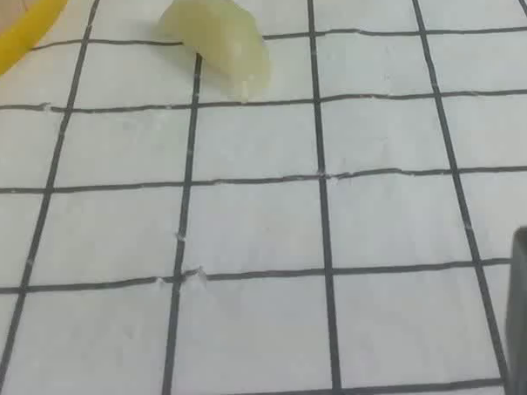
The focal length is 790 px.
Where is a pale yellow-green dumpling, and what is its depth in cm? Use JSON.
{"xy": [205, 18], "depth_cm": 32.2}
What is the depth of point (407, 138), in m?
0.298
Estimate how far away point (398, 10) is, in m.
0.357
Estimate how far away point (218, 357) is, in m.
0.234
